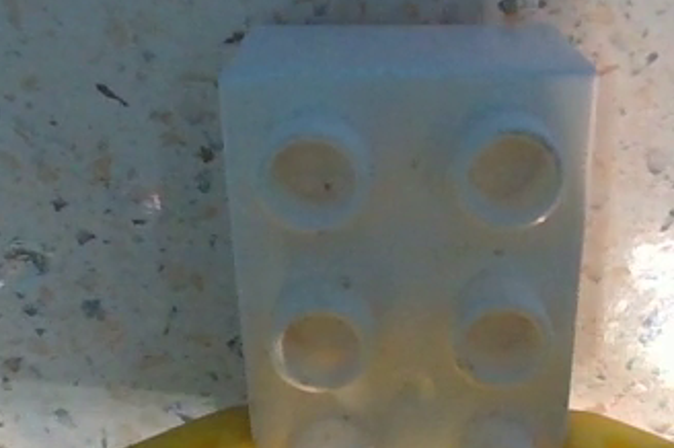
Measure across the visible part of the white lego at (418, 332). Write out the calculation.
Physical size ≈ 3.2 cm
Edge pixels: (243, 332), (572, 332)
Size in pixels = 572 - 243 = 329 px
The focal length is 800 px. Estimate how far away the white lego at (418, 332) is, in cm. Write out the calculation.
Distance from the camera = focal length · physical size / size in pixels = 800 · 3.2 / 329 = 7.8 cm
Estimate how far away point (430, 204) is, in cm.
7.3
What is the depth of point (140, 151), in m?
0.091
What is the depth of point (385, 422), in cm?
8.1
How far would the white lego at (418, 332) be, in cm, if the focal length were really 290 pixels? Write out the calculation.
Distance from the camera = focal length · physical size / size in pixels = 290 · 3.2 / 329 = 2.8 cm
